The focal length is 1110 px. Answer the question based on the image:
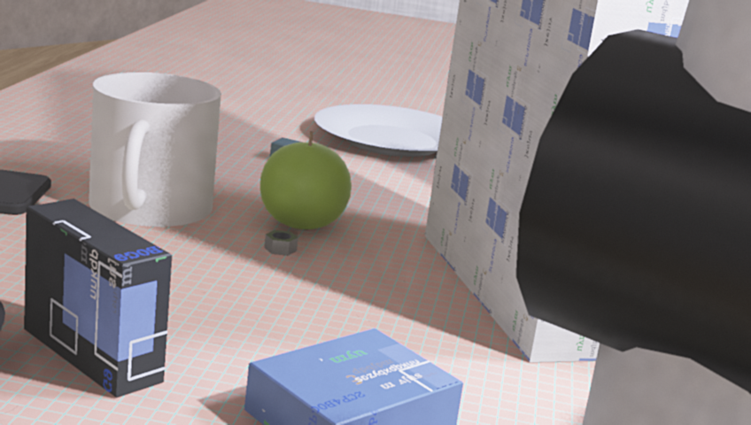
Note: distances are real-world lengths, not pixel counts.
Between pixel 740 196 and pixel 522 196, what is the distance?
35.6cm

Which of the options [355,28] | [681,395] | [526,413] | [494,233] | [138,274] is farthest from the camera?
[355,28]

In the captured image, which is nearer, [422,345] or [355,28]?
[422,345]

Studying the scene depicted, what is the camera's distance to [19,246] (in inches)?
27.82

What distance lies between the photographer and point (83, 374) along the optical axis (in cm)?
56.6

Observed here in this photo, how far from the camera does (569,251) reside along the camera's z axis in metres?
0.327

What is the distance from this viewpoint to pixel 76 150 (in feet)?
2.954

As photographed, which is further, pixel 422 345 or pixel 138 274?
pixel 422 345

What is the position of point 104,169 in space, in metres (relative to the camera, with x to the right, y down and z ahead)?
(-0.186, -0.029, 0.762)

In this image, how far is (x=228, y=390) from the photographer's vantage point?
1.863 ft

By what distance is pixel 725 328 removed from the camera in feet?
1.002

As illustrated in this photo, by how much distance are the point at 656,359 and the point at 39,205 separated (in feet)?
1.190

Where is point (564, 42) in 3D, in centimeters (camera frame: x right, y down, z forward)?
(10.3, -9.3, 60.4)

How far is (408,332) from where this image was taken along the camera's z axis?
658mm

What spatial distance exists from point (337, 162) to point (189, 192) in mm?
105

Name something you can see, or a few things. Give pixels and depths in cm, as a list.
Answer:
- box (96,295): 54.3 cm
- nut (281,243): 74.3 cm

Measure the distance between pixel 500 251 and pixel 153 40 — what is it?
2.514 ft

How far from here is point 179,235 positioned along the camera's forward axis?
75.8 centimetres
